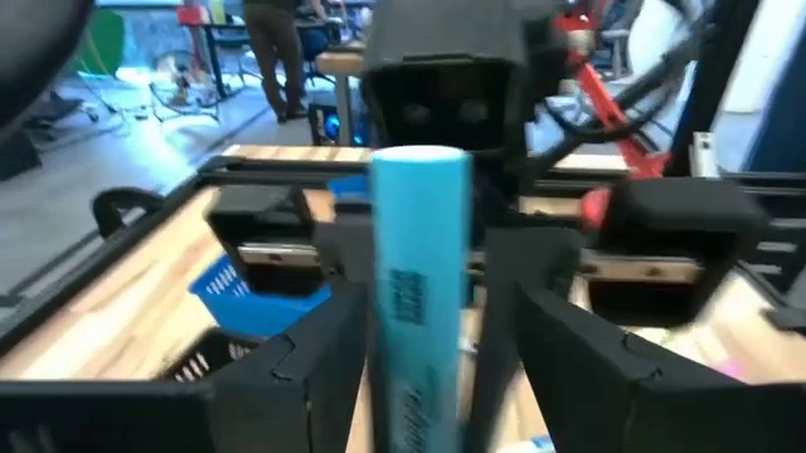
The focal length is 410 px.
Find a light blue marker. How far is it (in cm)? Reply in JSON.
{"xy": [421, 174], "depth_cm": 7.5}
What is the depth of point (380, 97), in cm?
12.5
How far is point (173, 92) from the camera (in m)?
4.074
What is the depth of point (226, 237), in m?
0.160
